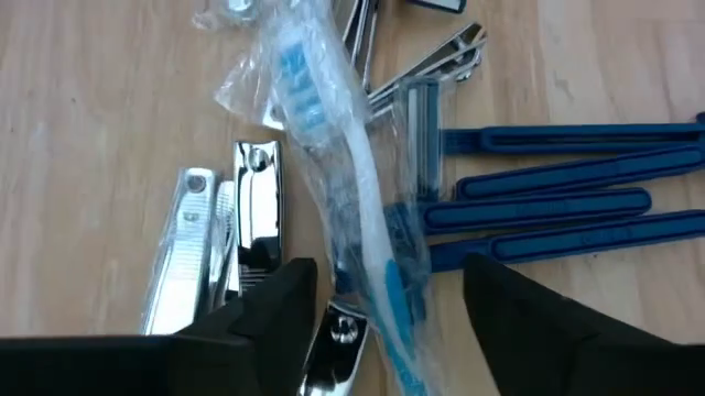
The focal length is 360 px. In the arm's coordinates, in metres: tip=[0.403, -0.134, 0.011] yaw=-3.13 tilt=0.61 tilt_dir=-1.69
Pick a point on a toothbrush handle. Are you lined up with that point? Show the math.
Toothbrush handle: at (375, 264)
Spot straight below the gripper: (388, 263)
Gap right in the image: about -0.005 m
Gap up in the image: about -0.001 m
Image right, in the arm's axes = (cos(yaw), sin(yaw)) = (cos(-3.13), sin(-3.13)) = (-1.000, -0.012)
Image up, in the arm's axes = (-sin(yaw), cos(yaw)) = (0.012, -1.000)
Move = gap right * image right + gap up * image up = -0.005 * (-1.000, -0.012) + (-0.001) * (0.012, -1.000) = (0.005, 0.001) m
Target = tip + move = (0.403, -0.134) + (0.005, 0.001) = (0.408, -0.133) m
Distance to move = sqrt(0.005^2 + 0.001^2) = 0.005 m
Lined up (within 0.02 m)? 0.005 < 0.02, so yes
